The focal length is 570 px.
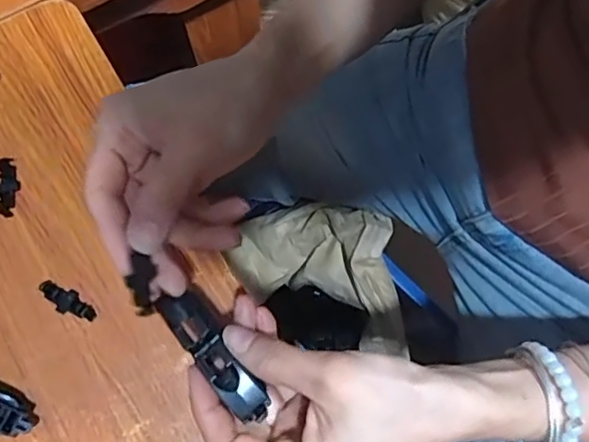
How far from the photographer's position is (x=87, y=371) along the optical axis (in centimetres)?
32.2

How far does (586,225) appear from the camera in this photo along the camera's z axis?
34.7 centimetres

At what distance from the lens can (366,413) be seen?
24.0 centimetres

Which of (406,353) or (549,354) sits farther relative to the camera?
(406,353)

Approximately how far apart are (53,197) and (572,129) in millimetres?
320

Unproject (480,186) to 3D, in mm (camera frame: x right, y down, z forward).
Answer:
(133, -25, 404)

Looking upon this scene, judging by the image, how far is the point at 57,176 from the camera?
0.347m

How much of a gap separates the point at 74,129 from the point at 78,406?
165 millimetres

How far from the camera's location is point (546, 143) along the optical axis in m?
0.361

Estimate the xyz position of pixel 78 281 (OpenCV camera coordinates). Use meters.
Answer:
(-0.125, 0.035, 0.332)

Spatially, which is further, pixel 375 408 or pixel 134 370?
pixel 134 370

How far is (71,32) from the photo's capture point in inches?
14.64

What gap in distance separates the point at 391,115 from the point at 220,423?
0.321m

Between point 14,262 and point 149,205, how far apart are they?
0.135 meters

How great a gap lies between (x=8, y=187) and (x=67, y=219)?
0.042 m

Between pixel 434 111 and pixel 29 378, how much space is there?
33.9cm

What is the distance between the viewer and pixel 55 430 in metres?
0.315

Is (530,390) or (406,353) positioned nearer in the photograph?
(530,390)

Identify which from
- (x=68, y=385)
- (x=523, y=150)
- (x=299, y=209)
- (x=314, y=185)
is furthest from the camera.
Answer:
(x=299, y=209)

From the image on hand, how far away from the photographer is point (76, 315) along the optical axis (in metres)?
0.327

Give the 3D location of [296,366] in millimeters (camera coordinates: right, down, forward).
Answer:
(1, 63, 249)

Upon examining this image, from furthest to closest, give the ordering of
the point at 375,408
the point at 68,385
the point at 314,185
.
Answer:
the point at 314,185, the point at 68,385, the point at 375,408

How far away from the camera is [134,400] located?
319 mm
